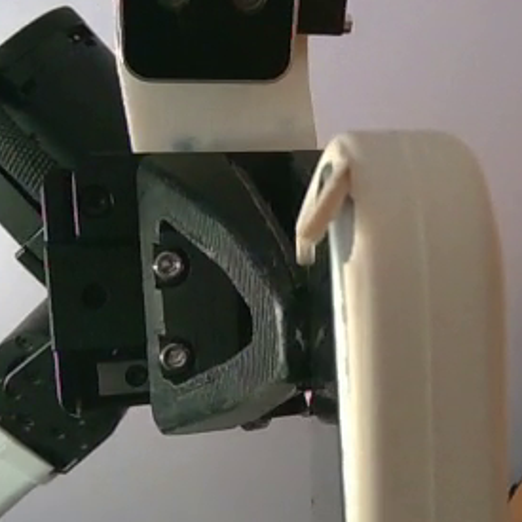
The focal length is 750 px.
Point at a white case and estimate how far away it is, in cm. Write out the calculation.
Position in the image: (401, 200)
Edge pixels: (345, 458), (505, 441)
Apparent size = sqrt((505 - 345)**2 + (458 - 441)**2) = 161 px
Actual size ~ 1.4 cm
Distance from the camera = focal length * actual size / apparent size = 750 * 1.4 / 161 = 6.5 cm
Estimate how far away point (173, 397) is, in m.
0.167
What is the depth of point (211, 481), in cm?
73.0
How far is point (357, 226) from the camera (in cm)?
6.1
